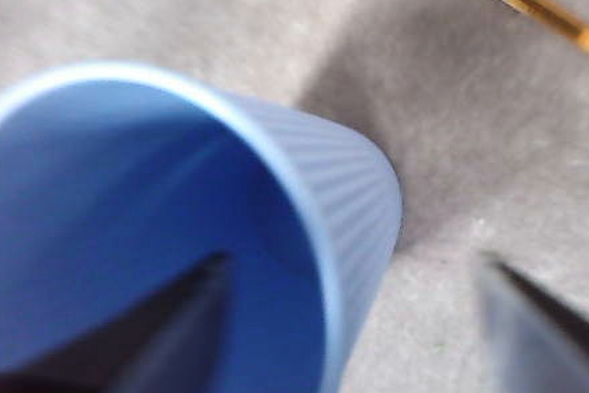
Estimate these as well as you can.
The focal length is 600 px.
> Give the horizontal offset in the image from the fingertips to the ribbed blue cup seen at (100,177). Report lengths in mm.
Left by 64 mm.
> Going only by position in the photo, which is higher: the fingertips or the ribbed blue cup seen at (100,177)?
The ribbed blue cup seen at (100,177).
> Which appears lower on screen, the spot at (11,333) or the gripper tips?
The spot at (11,333).
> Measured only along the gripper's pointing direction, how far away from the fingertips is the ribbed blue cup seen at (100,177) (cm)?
~1.9 cm.
